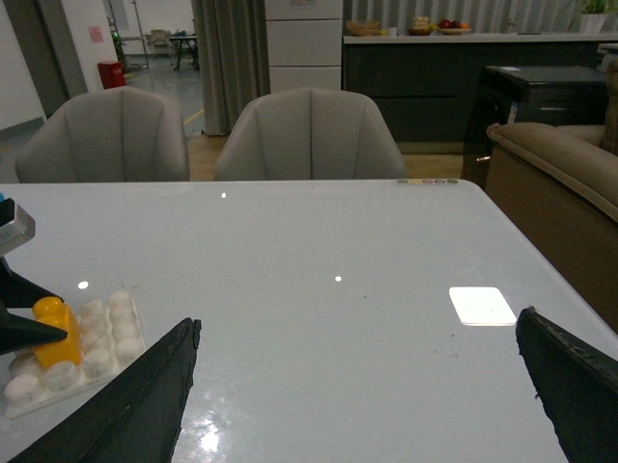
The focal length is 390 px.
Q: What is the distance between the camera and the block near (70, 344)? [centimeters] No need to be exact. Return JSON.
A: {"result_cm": 39}
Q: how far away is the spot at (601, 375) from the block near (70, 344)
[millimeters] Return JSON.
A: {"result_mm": 448}
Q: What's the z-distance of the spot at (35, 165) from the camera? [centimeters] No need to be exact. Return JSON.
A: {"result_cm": 101}
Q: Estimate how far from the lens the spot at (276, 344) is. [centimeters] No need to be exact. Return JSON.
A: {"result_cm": 45}
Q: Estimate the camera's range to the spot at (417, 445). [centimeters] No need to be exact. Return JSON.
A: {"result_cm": 35}
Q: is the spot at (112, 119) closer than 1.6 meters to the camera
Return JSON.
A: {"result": true}
